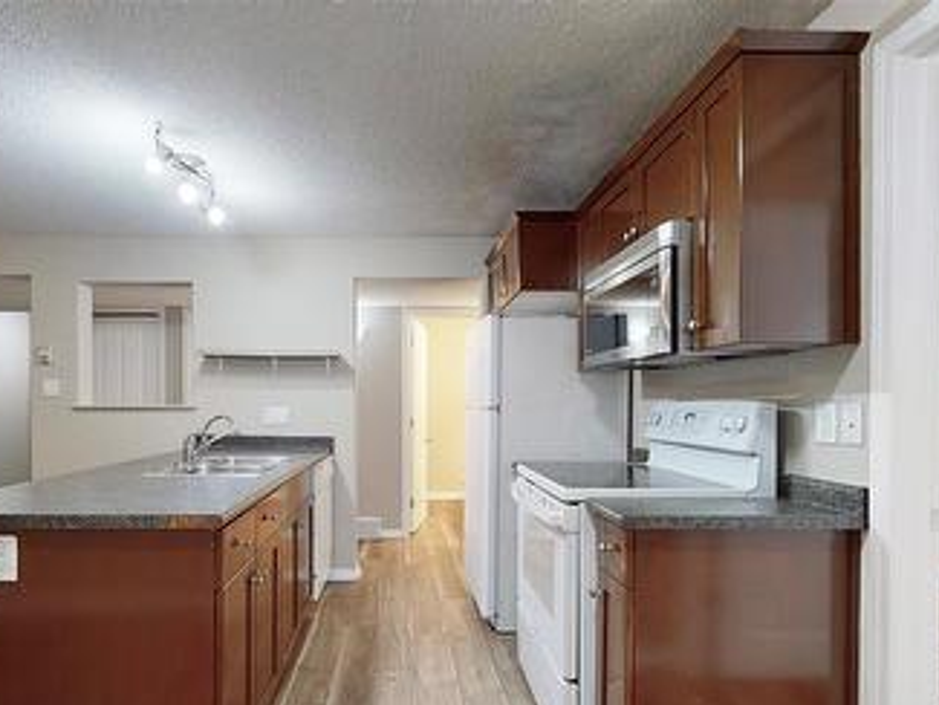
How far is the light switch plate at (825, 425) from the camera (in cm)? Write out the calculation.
Endpoints: (826, 401), (824, 443)
Actual size ≈ 12.0 cm
Apparent size = √((826 - 824)² + (443 - 401)²) = 42 px
Focal length ≈ 660 px
Distance from the camera = focal length · actual size / apparent size = 660 · 12.0 / 42 = 188.6 cm
